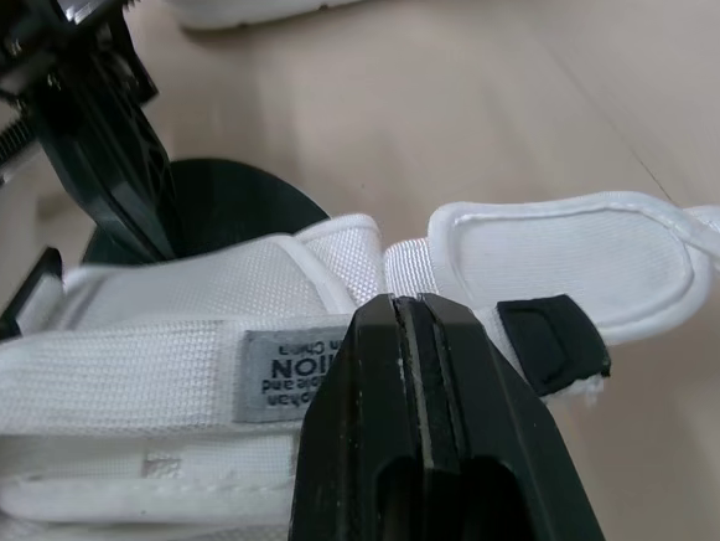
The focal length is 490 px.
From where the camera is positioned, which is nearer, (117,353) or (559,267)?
(117,353)

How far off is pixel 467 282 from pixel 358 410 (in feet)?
0.242

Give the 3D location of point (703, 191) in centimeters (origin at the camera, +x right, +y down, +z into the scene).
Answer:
(13.5, -3.1, 18.7)

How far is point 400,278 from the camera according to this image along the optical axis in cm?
12.7

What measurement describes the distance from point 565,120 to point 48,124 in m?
0.197

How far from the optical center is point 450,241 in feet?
0.426

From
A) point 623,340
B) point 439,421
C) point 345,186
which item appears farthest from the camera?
point 345,186

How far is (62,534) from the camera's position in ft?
0.310

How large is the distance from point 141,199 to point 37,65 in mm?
51

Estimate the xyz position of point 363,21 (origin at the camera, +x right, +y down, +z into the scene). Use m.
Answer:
(0.002, -0.132, 0.256)

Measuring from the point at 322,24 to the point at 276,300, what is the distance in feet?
0.629

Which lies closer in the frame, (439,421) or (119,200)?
(439,421)

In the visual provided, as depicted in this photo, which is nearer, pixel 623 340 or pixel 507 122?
pixel 623 340

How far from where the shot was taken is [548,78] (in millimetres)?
224

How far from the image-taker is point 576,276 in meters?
0.128

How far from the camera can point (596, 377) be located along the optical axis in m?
0.094

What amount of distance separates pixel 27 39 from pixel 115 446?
0.122 metres

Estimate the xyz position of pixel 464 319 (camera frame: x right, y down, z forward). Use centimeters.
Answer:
(1.8, 0.8, 8.2)

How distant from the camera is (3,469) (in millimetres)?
92

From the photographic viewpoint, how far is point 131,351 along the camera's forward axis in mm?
91

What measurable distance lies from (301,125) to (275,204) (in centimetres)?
6.4

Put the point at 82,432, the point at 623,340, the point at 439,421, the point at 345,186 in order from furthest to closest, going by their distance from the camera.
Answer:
1. the point at 345,186
2. the point at 623,340
3. the point at 82,432
4. the point at 439,421

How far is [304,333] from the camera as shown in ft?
0.303
